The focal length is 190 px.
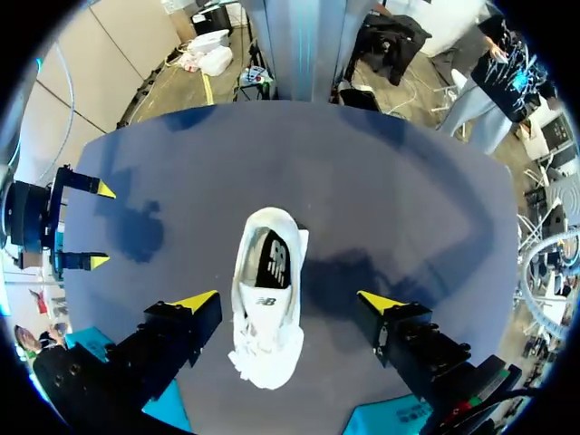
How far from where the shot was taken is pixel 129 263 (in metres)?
0.313

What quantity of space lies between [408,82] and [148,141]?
212.2 centimetres

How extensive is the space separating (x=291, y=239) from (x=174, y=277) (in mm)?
253

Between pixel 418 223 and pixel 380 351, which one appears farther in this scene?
pixel 418 223

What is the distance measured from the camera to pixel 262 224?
19.8 centimetres

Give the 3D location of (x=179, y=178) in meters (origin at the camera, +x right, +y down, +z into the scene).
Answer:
(-0.217, -0.086, 0.333)

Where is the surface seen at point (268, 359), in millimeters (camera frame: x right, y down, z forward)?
(-27, 184, 208)

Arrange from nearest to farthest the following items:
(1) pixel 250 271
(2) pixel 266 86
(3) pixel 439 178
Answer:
(1) pixel 250 271 → (3) pixel 439 178 → (2) pixel 266 86

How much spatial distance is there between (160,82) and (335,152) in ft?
8.014

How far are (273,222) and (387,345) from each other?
0.155 meters

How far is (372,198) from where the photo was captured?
31.0 centimetres

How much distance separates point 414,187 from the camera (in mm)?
309

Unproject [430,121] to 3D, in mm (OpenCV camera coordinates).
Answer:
(1232, -866, 1145)

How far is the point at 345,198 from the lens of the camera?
0.312 meters

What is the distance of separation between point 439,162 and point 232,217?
0.450 m

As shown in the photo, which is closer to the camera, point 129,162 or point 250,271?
point 250,271

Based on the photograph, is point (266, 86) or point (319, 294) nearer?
point (319, 294)

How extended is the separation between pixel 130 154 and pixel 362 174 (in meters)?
0.564

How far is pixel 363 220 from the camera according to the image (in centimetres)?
30.5

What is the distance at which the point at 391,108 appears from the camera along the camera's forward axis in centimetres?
116.8

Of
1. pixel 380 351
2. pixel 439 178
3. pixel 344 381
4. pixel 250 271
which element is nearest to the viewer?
pixel 380 351

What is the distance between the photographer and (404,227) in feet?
0.982

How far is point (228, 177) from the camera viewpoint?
32.7 centimetres
